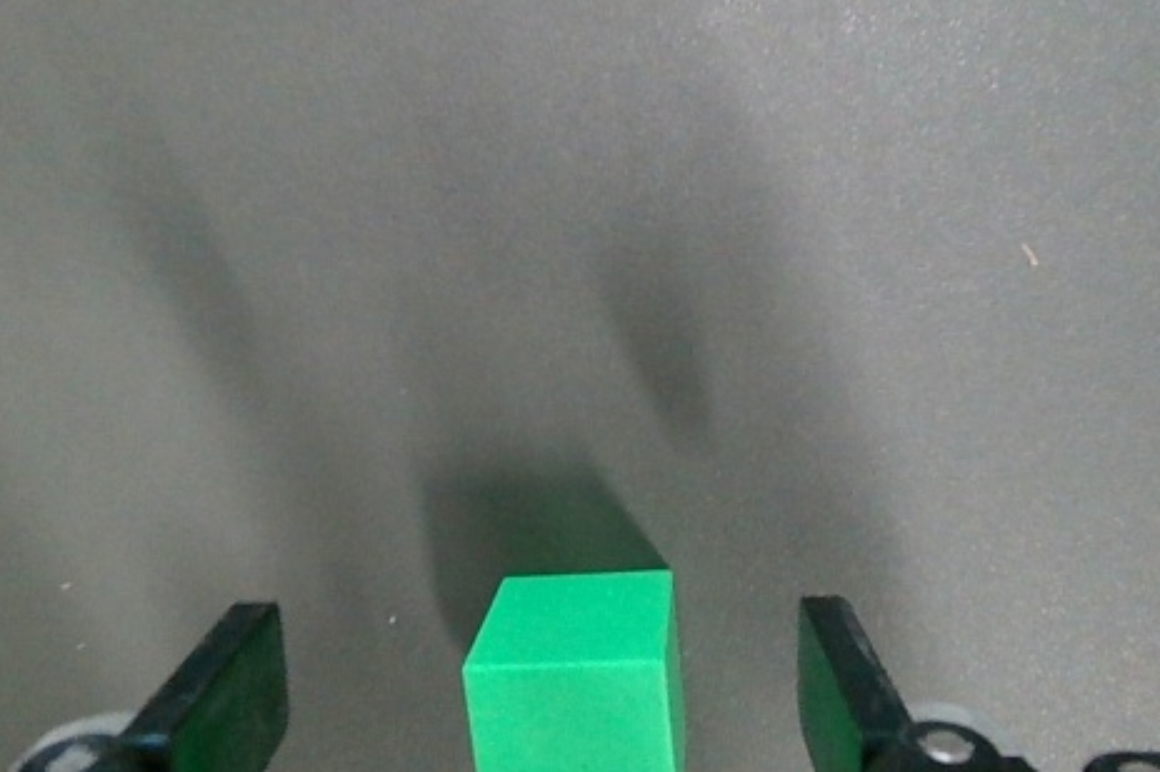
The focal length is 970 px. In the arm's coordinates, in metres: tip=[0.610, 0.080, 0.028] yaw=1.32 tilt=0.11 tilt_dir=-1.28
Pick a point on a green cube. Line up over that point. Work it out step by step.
Green cube: pixel (576, 710)
Where the gripper would land: (544, 671)
Error right in the image: about 0.005 m
Error up in the image: about -0.005 m
Image right, in the arm's axes = (cos(yaw), sin(yaw)) = (cos(1.32), sin(1.32)) = (0.248, 0.969)
Image up, in the arm's axes = (-sin(yaw), cos(yaw)) = (-0.969, 0.248)
Move = error right * image right + error up * image up = 0.005 * (0.248, 0.969) + (-0.005) * (-0.969, 0.248) = (0.006, 0.004) m
Goal = tip + move = (0.610, 0.080) + (0.006, 0.004) = (0.616, 0.084) m
Distance to move = sqrt(0.006^2 + 0.004^2) = 0.007 m
Lined up to begin with (within 0.02 m)? 0.007 < 0.02, so yes
